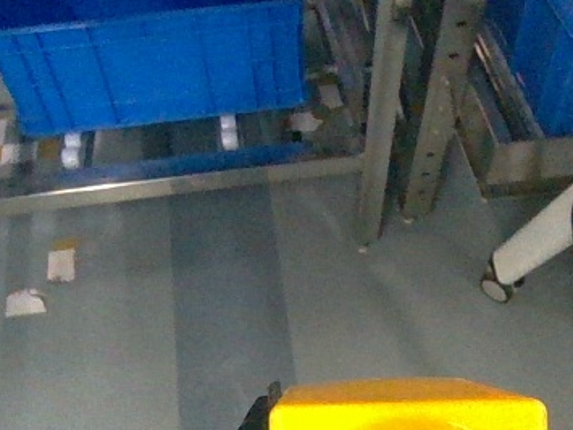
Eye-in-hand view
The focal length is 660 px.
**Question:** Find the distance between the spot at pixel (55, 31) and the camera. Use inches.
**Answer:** 35.2 in

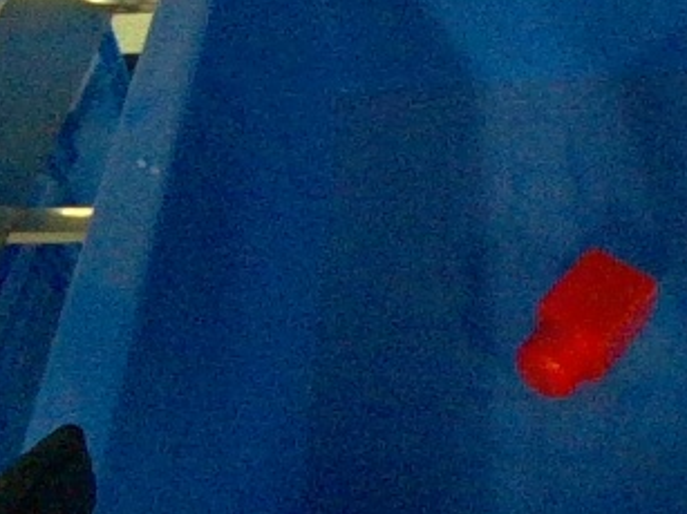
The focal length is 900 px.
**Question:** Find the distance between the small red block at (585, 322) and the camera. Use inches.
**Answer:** 13.5 in

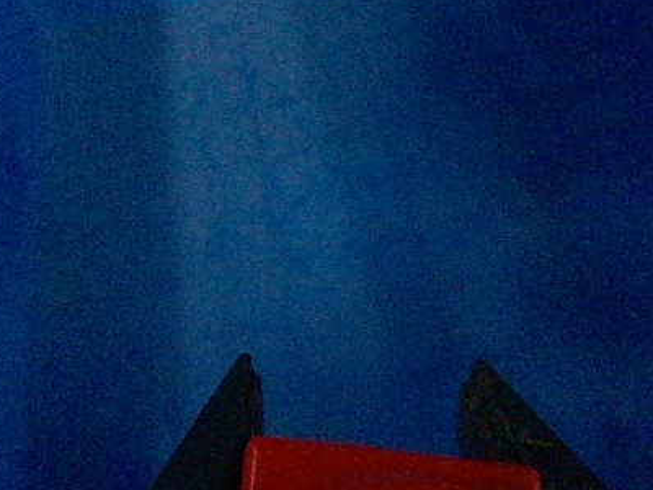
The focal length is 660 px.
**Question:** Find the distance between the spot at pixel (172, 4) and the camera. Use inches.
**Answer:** 15.5 in

